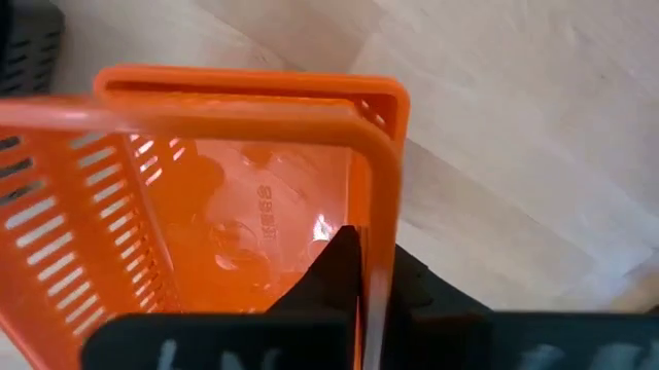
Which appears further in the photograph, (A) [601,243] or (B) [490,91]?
(A) [601,243]

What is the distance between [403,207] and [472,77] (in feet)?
0.286

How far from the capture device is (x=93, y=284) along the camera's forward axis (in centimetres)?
14.1

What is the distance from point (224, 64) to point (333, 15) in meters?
0.063

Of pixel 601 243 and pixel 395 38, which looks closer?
pixel 395 38

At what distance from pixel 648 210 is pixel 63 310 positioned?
1.074 feet

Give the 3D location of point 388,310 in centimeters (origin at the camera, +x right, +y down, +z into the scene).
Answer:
(1.3, 2.7, 7.1)

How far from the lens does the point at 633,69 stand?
6.93 inches

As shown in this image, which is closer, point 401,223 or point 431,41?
point 431,41

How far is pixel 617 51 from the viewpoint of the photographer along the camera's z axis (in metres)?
0.172

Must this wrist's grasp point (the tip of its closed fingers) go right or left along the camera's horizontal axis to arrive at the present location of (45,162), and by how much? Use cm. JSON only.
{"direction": "left", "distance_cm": 11.3}

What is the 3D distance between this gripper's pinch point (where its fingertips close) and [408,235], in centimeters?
12.8

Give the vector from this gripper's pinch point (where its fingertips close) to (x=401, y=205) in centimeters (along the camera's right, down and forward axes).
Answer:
(3.6, -0.6, 10.8)

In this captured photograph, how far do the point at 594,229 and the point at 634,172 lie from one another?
4.5 cm

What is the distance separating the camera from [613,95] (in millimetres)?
183

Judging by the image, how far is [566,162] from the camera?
20.2 cm

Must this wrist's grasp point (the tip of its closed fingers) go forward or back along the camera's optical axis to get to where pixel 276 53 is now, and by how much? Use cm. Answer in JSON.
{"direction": "forward", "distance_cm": 6.6}

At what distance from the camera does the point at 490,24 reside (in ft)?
0.549

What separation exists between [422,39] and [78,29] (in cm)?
17.8

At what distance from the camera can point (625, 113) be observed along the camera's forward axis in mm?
187

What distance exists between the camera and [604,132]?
192mm

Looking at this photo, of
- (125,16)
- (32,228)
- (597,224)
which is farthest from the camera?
(597,224)

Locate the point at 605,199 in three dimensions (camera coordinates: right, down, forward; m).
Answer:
(0.180, 0.010, 0.214)

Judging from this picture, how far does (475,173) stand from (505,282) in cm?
10.0

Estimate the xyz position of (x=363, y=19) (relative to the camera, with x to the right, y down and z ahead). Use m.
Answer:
(0.017, -0.084, 0.168)

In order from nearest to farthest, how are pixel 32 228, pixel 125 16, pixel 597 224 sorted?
pixel 32 228, pixel 125 16, pixel 597 224

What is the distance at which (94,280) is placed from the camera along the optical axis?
0.142 metres
